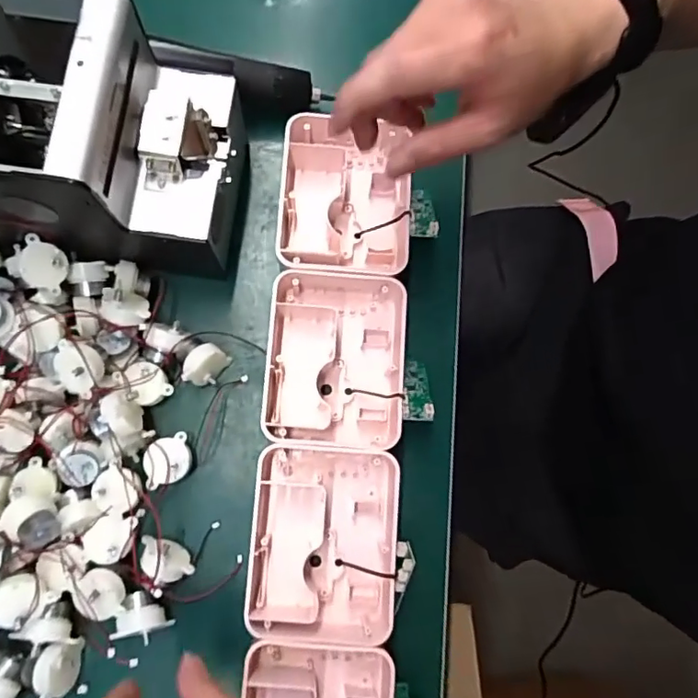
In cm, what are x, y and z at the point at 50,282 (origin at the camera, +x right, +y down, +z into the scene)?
(-21.4, -4.7, 38.8)

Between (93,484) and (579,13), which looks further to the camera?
(93,484)

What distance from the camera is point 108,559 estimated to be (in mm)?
369

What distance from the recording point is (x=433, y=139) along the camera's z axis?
300 mm

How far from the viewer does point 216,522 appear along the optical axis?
403 millimetres

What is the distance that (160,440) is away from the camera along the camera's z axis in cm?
38.7

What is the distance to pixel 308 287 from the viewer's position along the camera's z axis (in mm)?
435

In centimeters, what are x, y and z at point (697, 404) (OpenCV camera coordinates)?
(26.4, 4.2, 42.2)

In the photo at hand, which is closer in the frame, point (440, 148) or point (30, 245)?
point (440, 148)

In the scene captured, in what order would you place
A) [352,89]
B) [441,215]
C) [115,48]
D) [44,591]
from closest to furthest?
[352,89] < [115,48] < [44,591] < [441,215]

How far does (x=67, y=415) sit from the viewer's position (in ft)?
1.26

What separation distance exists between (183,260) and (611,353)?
1.158 feet

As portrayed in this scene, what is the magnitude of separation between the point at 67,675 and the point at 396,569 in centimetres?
23.2

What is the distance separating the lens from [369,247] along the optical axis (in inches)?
17.35

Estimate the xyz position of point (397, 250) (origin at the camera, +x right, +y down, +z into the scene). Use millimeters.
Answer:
(39, -78, 439)

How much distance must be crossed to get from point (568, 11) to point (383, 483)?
1.031ft

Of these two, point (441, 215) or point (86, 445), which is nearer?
point (86, 445)

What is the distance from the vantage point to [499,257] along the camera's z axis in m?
0.55

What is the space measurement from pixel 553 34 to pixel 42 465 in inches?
16.64

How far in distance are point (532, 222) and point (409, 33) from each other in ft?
1.07

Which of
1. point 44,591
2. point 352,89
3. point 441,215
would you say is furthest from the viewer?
point 441,215

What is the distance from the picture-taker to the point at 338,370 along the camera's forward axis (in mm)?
424

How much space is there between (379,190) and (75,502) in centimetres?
32.7
